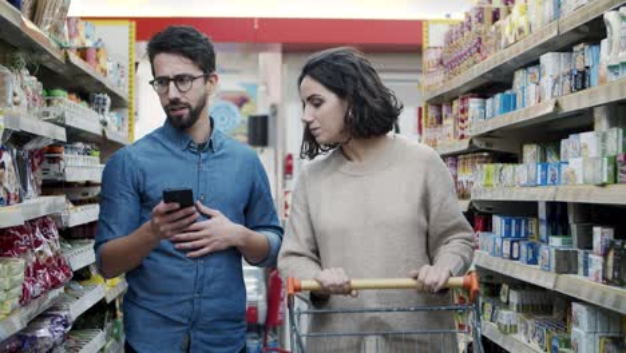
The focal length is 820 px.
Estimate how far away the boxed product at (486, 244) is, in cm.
400.0
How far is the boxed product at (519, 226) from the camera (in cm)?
366.0
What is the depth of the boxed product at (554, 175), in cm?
318.0
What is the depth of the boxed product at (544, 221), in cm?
341.4
